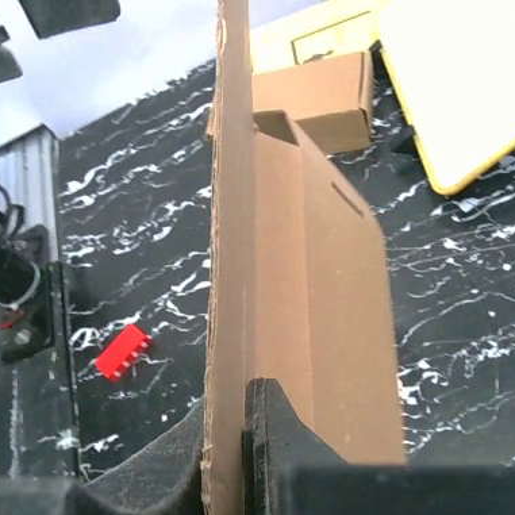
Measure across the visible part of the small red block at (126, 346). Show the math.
Real span ≈ 5.8 cm
Opposite edges: (103, 373), (141, 331)
Apparent span = sqrt((141 - 103)^2 + (373 - 331)^2) = 57 px
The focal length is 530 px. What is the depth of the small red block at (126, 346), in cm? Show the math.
Depth = focal length * real span / apparent span = 530 * 5.8 / 57 = 53.9 cm
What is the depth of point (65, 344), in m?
0.604
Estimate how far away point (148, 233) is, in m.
0.641
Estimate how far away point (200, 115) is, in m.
0.712
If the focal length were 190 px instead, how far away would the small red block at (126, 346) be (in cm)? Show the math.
Depth = focal length * real span / apparent span = 190 * 5.8 / 57 = 19.3 cm
